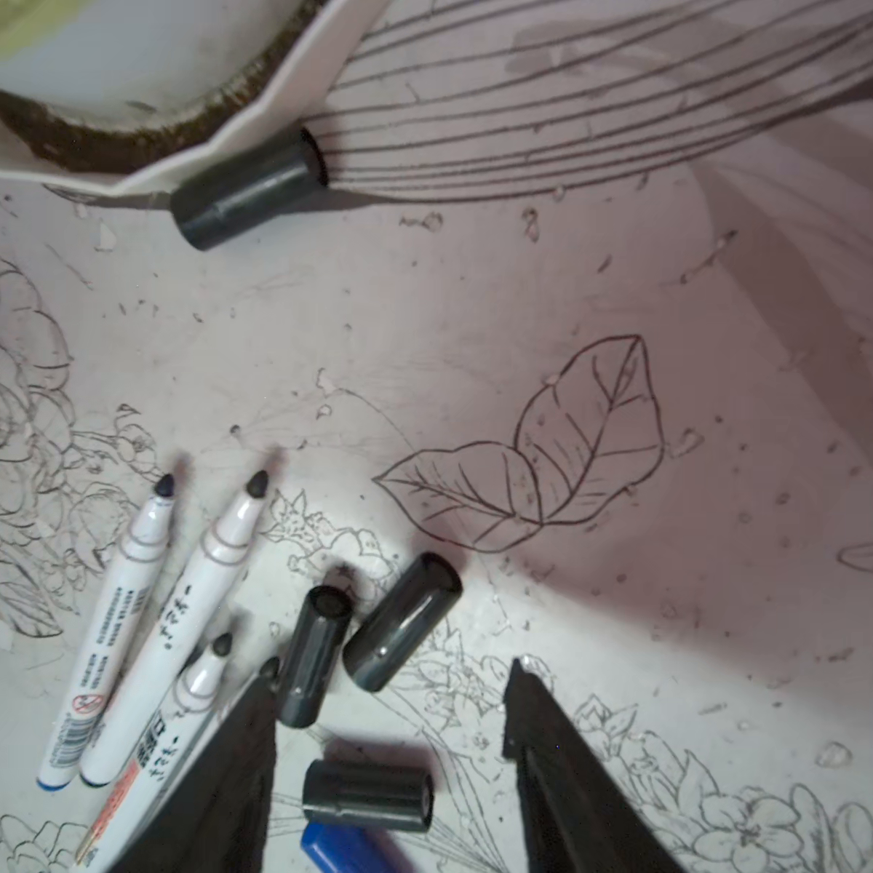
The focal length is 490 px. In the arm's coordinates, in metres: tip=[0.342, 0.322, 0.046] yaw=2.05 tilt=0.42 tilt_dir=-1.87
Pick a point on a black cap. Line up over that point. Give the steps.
Black cap: at (425, 592)
Going straight down, the gripper lands at: (414, 635)
Gap right in the image ≈ 0.002 m
Gap up in the image ≈ 0.010 m
Image right, in the arm's axes = (cos(yaw), sin(yaw)) = (cos(2.05), sin(2.05)) = (-0.461, 0.887)
Image up, in the arm's axes = (-sin(yaw), cos(yaw)) = (-0.887, -0.461)
Move = gap right × image right + gap up × image up = 0.002 × (-0.461, 0.887) + 0.010 × (-0.887, -0.461) = (-0.010, -0.003) m
Goal = tip + move = (0.342, 0.322) + (-0.010, -0.003) = (0.332, 0.319) m
Length of the move = √((-0.010)² + (-0.003)²) = 0.010 m
Lined up already (within 0.02 m)? 0.010 < 0.02, so yes
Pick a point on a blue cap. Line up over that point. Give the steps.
Blue cap: at (333, 844)
Going straight down, the gripper lands at: (414, 635)
Gap right in the image ≈ -0.025 m
Gap up in the image ≈ -0.067 m
Image right, in the arm's axes = (cos(yaw), sin(yaw)) = (cos(2.05), sin(2.05)) = (-0.461, 0.887)
Image up, in the arm's axes = (-sin(yaw), cos(yaw)) = (-0.887, -0.461)
Move = gap right × image right + gap up × image up = -0.025 × (-0.461, 0.887) + (-0.067) × (-0.887, -0.461) = (0.071, 0.009) m
Goal = tip + move = (0.342, 0.322) + (0.071, 0.009) = (0.413, 0.331) m
Length of the move = √(0.071² + 0.009²) = 0.072 m
Lined up already (within 0.02 m)? 0.072 ≥ 0.02, so no
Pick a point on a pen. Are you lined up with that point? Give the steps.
Pen: at (134, 568)
Going straight down, the gripper lands at: (414, 635)
Gap right in the image ≈ -0.080 m
Gap up in the image ≈ 0.006 m
Image right, in the arm's axes = (cos(yaw), sin(yaw)) = (cos(2.05), sin(2.05)) = (-0.461, 0.887)
Image up, in the arm's axes = (-sin(yaw), cos(yaw)) = (-0.887, -0.461)
Move = gap right × image right + gap up × image up = -0.080 × (-0.461, 0.887) + 0.006 × (-0.887, -0.461) = (0.032, -0.074) m
Goal = tip + move = (0.342, 0.322) + (0.032, -0.074) = (0.374, 0.248) m
Length of the move = √(0.032² + (-0.074)²) = 0.081 m
Lined up (within 0.02 m)? 0.081 ≥ 0.02, so no
